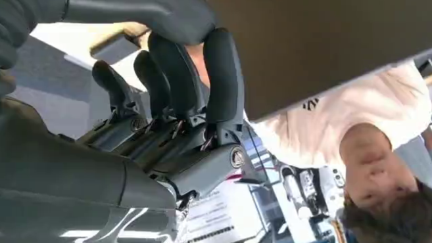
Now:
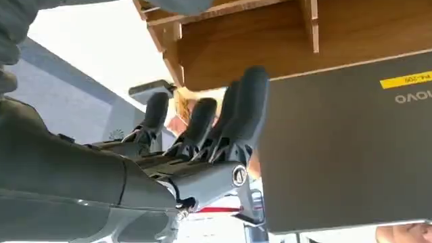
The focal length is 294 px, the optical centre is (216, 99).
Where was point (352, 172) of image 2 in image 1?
[317, 46]
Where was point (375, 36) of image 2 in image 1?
out of view
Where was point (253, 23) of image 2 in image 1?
out of view
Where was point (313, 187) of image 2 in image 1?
[283, 70]
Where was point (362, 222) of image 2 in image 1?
[335, 84]
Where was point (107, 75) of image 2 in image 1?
[62, 37]
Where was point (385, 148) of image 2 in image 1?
[344, 17]
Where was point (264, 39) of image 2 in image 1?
out of view
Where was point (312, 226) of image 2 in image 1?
[289, 102]
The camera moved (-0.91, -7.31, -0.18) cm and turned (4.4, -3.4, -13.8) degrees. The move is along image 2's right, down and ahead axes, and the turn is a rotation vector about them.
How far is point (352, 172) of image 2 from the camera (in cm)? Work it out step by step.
Same point in image 1: (317, 46)
Lens distortion: small
Without the rotation = (317, 46) rotated by (-4.4, 3.4, 13.8) degrees = (343, 96)
Shift in y = 96 - 172 = -76 px
Pixels from centre = 96 - 99 = -3 px
Depth = (focal length * move down - pixels from centre * move ahead) / shift = (294 * (-7.31) - (-3) * (-0.18)) / (-76) = (-2149.14 - 0.54) / (-76) = -2149.68 / (-76) = 28.3 cm
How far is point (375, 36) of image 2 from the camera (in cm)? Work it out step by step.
Same point in image 1: out of view, so can't triangulate
Depth: about 20.1 cm
